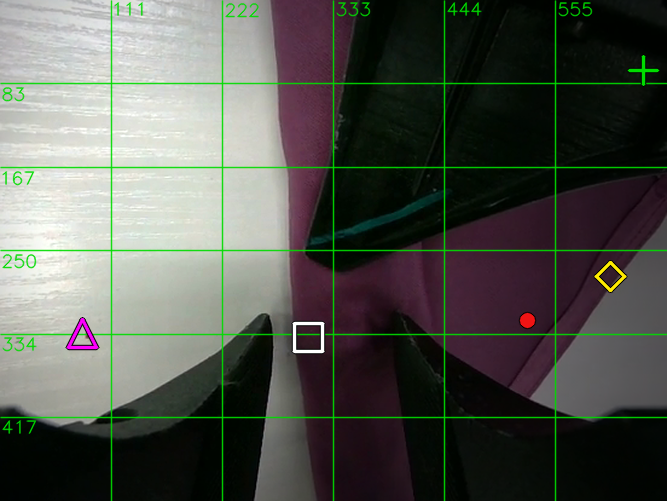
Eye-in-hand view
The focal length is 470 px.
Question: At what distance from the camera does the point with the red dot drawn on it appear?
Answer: 7.5 in

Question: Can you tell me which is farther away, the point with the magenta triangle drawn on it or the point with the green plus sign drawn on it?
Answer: the point with the magenta triangle drawn on it

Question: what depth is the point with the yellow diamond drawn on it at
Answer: 8.0 in

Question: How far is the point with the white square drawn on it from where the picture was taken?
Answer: 6.0 in

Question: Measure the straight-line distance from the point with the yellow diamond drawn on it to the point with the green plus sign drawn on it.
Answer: 5.5 in

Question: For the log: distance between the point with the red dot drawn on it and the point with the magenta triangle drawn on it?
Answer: 6.3 in

